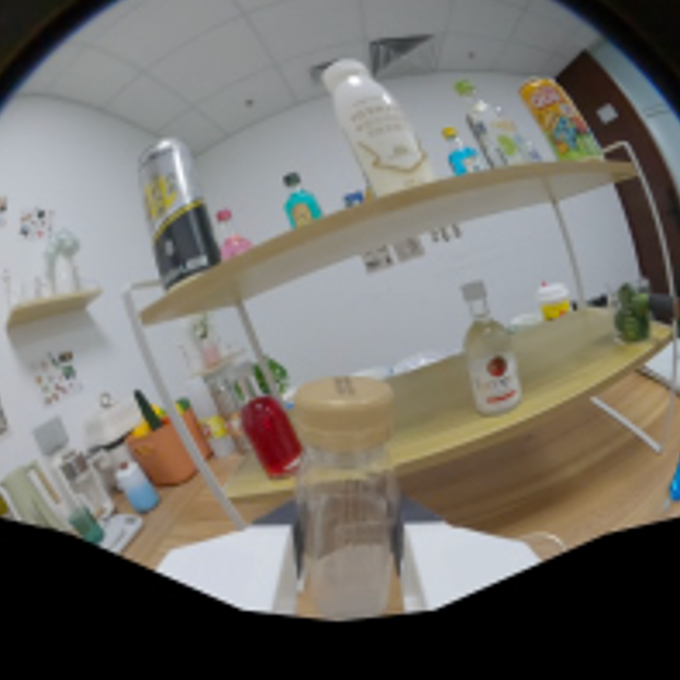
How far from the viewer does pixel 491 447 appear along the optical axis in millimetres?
391

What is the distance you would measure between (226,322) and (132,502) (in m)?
1.49

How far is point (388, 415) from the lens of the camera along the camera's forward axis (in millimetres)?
90

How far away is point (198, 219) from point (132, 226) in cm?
140.5

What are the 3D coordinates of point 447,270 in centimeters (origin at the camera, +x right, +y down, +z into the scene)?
(72.5, -47.4, 192.8)

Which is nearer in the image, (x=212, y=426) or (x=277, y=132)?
(x=212, y=426)

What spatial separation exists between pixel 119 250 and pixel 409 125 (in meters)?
1.37

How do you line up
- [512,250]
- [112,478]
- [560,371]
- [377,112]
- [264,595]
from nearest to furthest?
[264,595] < [377,112] < [560,371] < [112,478] < [512,250]

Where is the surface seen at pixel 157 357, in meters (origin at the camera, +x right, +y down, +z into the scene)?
(-0.798, 0.069, 1.144)

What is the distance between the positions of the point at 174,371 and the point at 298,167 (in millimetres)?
1608

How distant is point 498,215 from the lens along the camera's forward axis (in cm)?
180.3

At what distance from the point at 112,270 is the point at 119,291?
0.10 meters

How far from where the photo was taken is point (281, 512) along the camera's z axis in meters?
0.10

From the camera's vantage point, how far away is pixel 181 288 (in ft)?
0.62

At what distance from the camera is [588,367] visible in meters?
0.19

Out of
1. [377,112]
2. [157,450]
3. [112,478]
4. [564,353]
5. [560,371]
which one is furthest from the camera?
[112,478]

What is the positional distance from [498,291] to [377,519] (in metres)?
2.17

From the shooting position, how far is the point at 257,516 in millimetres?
421

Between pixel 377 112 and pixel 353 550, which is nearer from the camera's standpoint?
pixel 353 550

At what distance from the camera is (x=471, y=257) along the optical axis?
1888 millimetres

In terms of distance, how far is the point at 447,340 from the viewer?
2017 mm

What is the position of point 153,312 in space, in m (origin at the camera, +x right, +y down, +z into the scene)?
(-0.140, -0.022, 0.196)

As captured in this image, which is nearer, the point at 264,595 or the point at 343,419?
the point at 264,595
